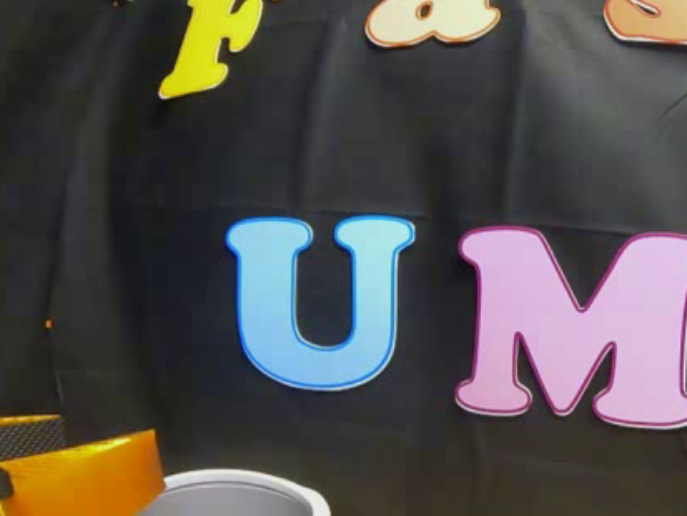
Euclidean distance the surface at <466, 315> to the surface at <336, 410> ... 27.5 cm
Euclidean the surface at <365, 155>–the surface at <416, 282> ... 23.9 cm
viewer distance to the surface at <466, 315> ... 75.0 cm
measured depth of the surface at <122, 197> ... 102.3 cm
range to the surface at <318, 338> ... 83.9 cm
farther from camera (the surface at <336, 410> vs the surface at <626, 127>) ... the surface at <336, 410>
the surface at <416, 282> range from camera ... 78.2 cm
